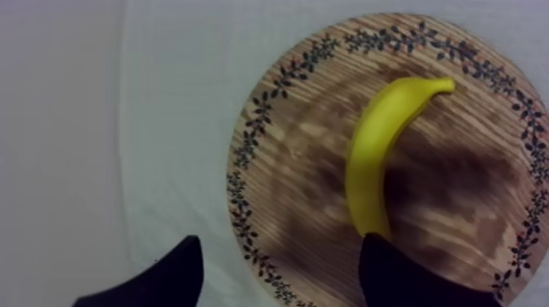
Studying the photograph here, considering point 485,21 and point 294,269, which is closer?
point 485,21

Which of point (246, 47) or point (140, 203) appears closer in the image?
point (246, 47)

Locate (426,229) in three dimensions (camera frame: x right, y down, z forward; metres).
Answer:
(0.147, 0.070, 0.274)

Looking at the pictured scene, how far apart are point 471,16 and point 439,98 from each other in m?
0.085

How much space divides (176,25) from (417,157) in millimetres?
347

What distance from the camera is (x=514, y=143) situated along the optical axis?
0.220m

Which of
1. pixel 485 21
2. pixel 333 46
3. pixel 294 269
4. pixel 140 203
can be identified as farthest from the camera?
pixel 140 203

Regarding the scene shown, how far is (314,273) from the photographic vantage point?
1.129ft

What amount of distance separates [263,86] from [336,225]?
169mm

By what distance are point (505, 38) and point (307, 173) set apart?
24.2 centimetres

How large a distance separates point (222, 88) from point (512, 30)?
32.9 centimetres

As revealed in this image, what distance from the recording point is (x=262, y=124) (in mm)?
348

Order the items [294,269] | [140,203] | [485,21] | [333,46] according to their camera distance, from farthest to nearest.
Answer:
[140,203]
[294,269]
[333,46]
[485,21]

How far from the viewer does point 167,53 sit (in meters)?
0.405

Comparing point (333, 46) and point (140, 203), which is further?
point (140, 203)

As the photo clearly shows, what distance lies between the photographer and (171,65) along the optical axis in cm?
40.8

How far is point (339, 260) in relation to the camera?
0.325m

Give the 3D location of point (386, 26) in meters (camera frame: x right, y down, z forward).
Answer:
(0.105, -0.122, 0.265)

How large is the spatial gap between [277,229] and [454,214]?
196 millimetres

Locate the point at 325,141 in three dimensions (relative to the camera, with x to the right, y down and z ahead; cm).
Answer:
(5.2, -1.5, 31.7)

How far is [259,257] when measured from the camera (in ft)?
1.255

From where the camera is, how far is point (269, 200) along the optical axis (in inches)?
14.08

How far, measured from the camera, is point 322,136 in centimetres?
31.9
